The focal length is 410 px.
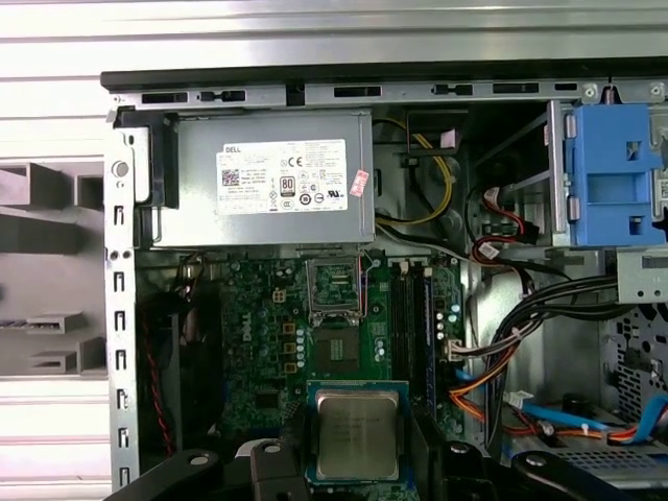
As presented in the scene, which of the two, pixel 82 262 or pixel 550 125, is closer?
pixel 550 125

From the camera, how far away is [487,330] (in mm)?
399

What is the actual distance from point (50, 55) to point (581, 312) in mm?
534

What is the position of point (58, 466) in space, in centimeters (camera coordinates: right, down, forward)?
(-27.1, 20.7, 40.1)

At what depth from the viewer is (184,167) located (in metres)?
0.247

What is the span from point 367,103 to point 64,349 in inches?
14.55

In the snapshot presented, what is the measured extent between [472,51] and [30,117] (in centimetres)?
44.6

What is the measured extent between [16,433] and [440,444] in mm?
465

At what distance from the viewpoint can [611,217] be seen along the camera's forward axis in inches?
9.18

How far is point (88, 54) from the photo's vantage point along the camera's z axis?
41.0 cm

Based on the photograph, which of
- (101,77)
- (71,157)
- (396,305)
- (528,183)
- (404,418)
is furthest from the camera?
(71,157)

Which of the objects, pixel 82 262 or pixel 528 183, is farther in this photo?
pixel 82 262

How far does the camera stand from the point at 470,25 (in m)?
0.408

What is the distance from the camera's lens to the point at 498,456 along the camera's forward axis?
323 millimetres

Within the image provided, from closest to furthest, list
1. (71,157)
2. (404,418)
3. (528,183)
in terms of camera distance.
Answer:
(404,418) → (528,183) → (71,157)

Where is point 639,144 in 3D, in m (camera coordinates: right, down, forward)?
(0.175, -0.064, 0.235)

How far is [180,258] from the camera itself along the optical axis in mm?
303

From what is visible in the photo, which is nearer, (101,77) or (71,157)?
(101,77)

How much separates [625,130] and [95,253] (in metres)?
0.439

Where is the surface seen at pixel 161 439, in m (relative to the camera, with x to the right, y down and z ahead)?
(-0.104, 0.111, 0.245)

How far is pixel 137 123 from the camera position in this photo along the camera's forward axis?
0.237m

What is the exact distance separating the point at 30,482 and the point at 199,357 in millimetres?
277

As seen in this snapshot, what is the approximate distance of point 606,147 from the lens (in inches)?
9.19
